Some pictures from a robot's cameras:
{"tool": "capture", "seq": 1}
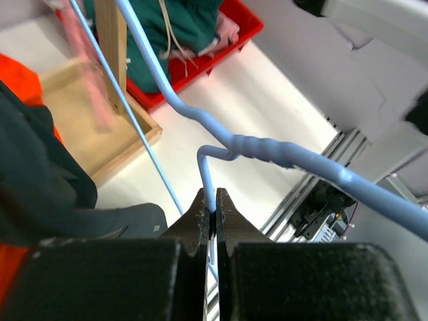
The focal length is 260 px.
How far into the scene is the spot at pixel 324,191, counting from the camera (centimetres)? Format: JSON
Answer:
{"estimate_cm": 61.9}
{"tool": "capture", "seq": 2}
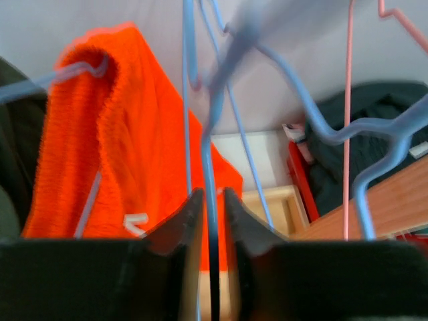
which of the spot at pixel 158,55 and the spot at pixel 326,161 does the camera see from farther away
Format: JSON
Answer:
{"estimate": "spot at pixel 326,161"}
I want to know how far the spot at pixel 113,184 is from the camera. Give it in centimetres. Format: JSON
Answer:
{"estimate_cm": 17.7}
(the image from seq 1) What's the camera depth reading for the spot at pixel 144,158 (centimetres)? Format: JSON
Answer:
{"estimate_cm": 56.1}
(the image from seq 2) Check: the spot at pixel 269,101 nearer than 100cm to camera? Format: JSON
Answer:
{"estimate": true}
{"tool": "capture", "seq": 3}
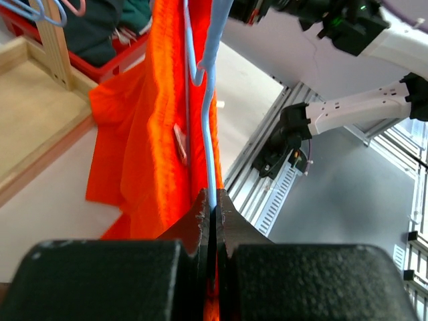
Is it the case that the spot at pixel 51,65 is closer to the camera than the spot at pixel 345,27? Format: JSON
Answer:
{"estimate": false}
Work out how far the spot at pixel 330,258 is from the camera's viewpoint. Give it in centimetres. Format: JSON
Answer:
{"estimate_cm": 3.2}
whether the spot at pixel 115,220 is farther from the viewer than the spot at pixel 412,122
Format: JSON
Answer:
{"estimate": false}
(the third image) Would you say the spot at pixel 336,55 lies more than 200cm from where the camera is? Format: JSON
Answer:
{"estimate": false}
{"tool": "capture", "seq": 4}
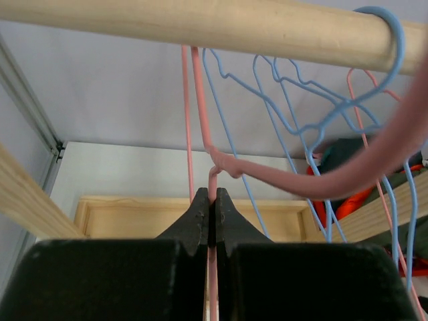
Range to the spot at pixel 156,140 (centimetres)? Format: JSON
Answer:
{"estimate_cm": 71.8}
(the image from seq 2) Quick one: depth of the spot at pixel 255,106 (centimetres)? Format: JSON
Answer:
{"estimate_cm": 56.0}
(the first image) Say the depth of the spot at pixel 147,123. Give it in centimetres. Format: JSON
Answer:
{"estimate_cm": 54.1}
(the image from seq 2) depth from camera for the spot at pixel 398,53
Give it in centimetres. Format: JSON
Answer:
{"estimate_cm": 46.8}
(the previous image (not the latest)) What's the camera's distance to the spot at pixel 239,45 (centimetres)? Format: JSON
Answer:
{"estimate_cm": 88.0}
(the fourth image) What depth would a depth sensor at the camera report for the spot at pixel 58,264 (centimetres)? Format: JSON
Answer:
{"estimate_cm": 3.1}
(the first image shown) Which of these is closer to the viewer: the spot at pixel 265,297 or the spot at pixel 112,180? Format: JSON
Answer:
{"estimate": "spot at pixel 265,297"}
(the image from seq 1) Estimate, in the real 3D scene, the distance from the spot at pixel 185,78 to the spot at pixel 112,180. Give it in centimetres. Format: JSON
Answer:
{"estimate_cm": 27.0}
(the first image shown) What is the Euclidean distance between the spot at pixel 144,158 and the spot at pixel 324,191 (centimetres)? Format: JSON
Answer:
{"estimate_cm": 42.8}
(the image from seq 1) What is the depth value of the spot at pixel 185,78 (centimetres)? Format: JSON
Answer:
{"estimate_cm": 57.5}
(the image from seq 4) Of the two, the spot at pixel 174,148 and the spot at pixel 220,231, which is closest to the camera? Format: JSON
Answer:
{"estimate": "spot at pixel 220,231"}
